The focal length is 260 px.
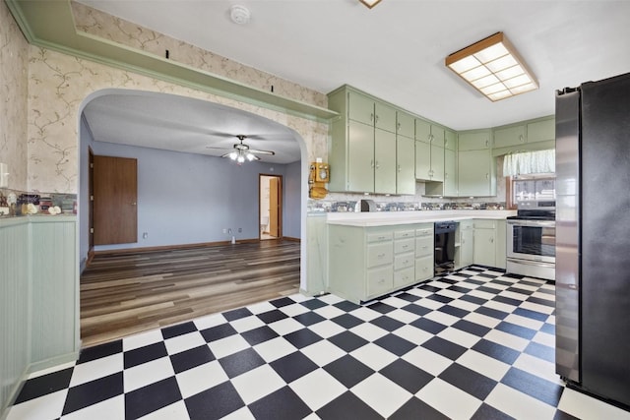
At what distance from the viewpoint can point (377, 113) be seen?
136 inches

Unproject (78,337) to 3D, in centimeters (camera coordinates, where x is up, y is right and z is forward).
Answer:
(-93, -173, 188)

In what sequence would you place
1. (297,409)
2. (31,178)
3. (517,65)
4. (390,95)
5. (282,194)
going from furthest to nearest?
(282,194)
(390,95)
(517,65)
(31,178)
(297,409)

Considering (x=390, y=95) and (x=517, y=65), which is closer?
(x=517, y=65)

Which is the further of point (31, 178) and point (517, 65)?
point (517, 65)

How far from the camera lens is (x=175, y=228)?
6430mm

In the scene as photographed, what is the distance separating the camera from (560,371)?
1578 mm

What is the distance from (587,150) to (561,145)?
12 centimetres

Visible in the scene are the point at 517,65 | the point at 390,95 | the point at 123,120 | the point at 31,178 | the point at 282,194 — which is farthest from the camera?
the point at 282,194

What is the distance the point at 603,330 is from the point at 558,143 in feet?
3.67

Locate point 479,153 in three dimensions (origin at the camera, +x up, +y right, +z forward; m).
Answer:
(1.04, 3.06, 4.79)

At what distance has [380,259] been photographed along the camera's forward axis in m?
2.93

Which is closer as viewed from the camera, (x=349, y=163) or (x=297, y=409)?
(x=297, y=409)

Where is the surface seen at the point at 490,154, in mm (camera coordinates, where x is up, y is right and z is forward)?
(1005, 3204, 4695)

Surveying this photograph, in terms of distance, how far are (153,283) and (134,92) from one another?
255 centimetres

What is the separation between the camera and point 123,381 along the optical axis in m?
1.61

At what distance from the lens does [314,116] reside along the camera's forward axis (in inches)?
125

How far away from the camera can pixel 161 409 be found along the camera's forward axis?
4.52 ft

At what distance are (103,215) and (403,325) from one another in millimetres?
6394

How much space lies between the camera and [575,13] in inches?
75.4

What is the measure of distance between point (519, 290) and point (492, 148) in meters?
2.67

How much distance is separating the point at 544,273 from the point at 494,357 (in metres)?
2.70

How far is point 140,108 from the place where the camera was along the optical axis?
370cm
